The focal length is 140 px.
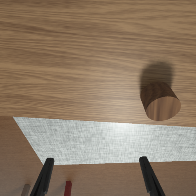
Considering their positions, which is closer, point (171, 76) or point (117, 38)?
point (117, 38)

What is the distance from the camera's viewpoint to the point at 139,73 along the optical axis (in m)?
0.202

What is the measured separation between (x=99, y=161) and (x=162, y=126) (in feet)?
0.575

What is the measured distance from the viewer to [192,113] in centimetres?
25.1

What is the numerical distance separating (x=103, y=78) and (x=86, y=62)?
34 mm

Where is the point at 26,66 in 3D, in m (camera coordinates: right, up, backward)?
(-0.098, 0.043, -0.196)

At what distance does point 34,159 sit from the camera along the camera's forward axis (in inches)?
65.45

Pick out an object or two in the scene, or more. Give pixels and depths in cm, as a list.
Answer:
- cylinder [160, 101]: 18.8 cm

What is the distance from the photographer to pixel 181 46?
0.179 meters

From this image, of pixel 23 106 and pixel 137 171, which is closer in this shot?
pixel 23 106

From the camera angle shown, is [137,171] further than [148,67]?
Yes

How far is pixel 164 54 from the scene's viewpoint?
0.609 feet

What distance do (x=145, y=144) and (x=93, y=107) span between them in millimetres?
152

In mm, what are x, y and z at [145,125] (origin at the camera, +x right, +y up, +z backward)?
(89, -51, -271)

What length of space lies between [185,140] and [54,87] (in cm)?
27.7

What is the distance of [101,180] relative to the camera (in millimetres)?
2004

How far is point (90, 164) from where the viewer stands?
5.686 ft

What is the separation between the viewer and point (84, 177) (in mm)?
1943
